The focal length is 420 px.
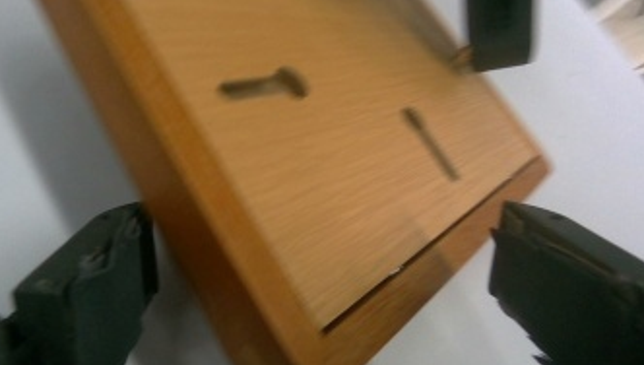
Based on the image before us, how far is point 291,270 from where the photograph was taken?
0.267ft

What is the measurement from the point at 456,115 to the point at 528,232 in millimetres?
84

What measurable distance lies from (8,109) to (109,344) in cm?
8.0

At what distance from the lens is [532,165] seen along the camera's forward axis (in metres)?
0.181

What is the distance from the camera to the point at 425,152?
13.5cm

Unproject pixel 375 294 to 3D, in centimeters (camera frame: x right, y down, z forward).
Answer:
(1.1, 2.4, 8.9)

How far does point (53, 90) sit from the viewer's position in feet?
0.380

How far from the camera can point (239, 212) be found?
7.4 cm

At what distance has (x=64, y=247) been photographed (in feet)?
0.208

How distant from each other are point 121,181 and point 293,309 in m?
0.070

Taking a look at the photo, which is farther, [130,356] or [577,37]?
[577,37]

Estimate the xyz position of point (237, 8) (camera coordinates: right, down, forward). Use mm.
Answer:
(-22, -45, 109)

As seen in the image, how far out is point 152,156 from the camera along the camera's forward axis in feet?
0.246

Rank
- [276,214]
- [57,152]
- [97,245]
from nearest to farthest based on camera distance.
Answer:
[97,245] < [276,214] < [57,152]

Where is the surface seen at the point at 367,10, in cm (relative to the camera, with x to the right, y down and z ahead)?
(1.6, -6.2, 15.7)

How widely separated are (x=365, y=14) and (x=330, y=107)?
0.186ft

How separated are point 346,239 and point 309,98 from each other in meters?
0.039

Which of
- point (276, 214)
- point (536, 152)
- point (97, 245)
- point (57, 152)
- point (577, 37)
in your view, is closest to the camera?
point (97, 245)

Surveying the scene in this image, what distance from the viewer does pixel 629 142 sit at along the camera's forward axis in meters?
0.312

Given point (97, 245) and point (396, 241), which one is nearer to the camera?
point (97, 245)

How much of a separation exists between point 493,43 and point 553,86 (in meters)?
0.150

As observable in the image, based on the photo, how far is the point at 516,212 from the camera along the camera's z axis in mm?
90

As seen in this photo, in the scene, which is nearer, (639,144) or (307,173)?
(307,173)
